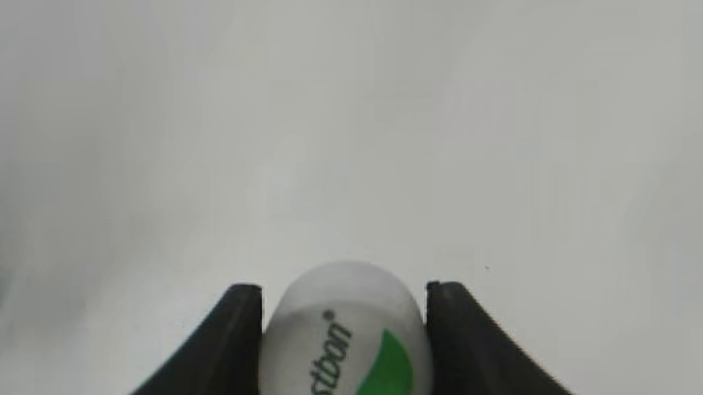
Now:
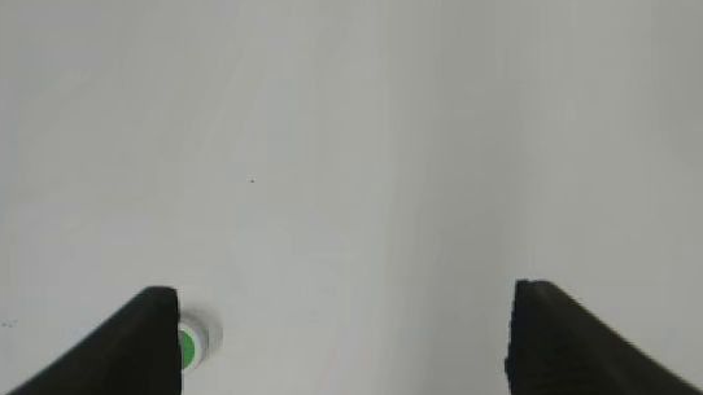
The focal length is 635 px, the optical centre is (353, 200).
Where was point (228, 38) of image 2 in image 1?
[506, 130]
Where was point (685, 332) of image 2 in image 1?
out of view
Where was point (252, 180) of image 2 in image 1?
[486, 266]
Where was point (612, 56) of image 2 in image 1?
out of view
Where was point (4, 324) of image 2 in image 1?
hidden
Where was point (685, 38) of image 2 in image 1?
out of view
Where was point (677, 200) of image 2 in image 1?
out of view
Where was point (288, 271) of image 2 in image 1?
hidden
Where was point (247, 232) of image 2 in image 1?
hidden
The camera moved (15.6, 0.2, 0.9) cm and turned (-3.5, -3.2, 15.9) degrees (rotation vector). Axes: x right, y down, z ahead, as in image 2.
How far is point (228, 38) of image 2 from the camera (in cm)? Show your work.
Same point in image 1: (506, 130)
Lens distortion: small
Corrected for the turn = (506, 130) rotated by (3.5, 3.2, -15.9) degrees = (514, 44)
Shift in x = 514 - 228 = 286 px
Pixels from centre = 514 - 353 = 161 px
Depth = (focal length * move right - pixels from centre * move ahead) / shift = (635 * 15.6 - 161 * 0.9) / 286 = (9906 - 144.9) / 286 = 9761.1 / 286 = 34.1 cm
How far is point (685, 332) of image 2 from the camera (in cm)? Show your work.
Same point in image 1: out of view, so can't triangulate
Estimated depth: about 36.4 cm
